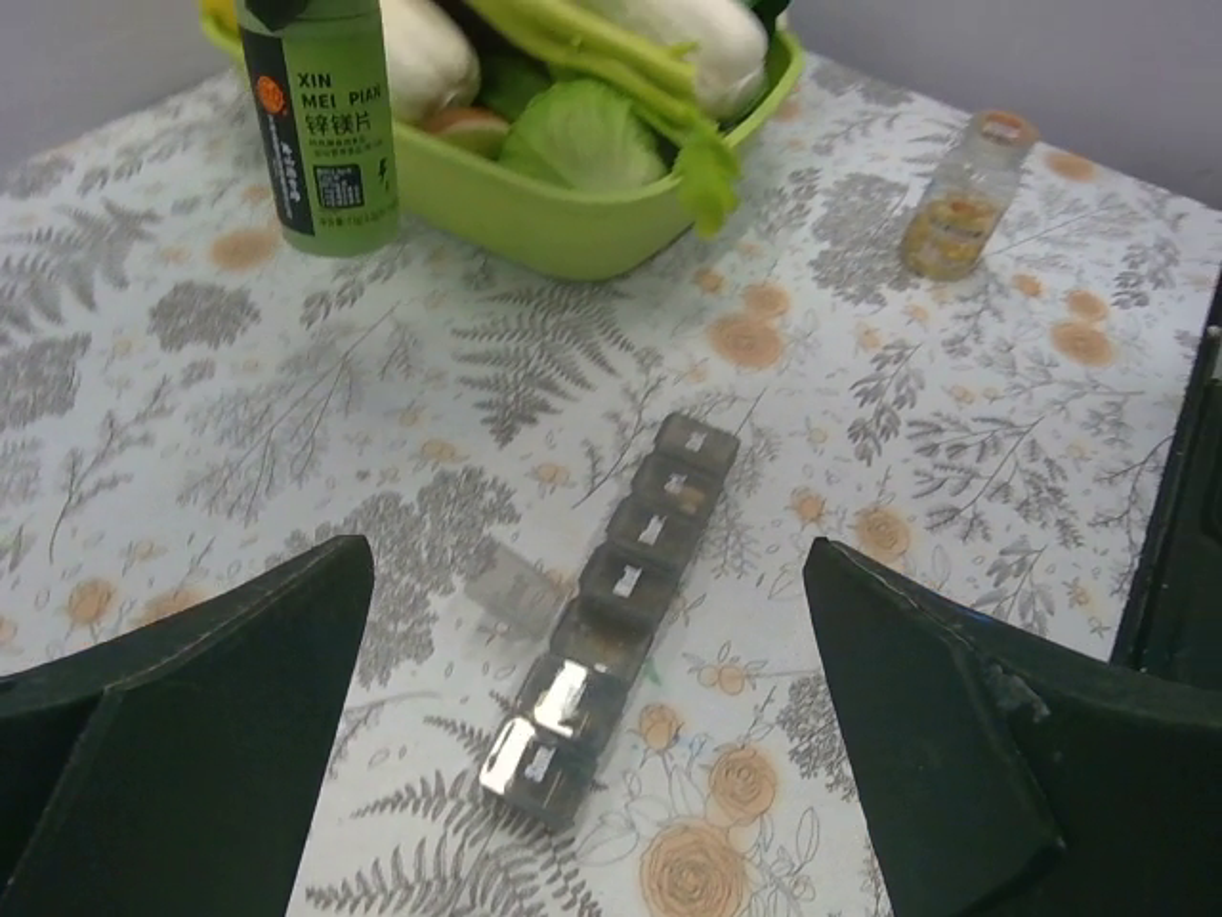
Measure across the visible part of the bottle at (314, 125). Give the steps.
Real span: about 4.8 cm
Opposite edges: (262, 131), (390, 118)
Span in the image = sqrt((390 - 262)^2 + (131 - 118)^2) = 129 px
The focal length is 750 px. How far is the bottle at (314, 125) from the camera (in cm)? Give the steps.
Depth = focal length * real span / span in the image = 750 * 4.8 / 129 = 27.9 cm
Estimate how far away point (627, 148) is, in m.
0.41
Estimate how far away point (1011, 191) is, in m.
0.45
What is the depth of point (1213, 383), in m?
0.46
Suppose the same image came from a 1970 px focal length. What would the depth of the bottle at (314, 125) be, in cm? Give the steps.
Depth = focal length * real span / span in the image = 1970 * 4.8 / 129 = 73.3 cm
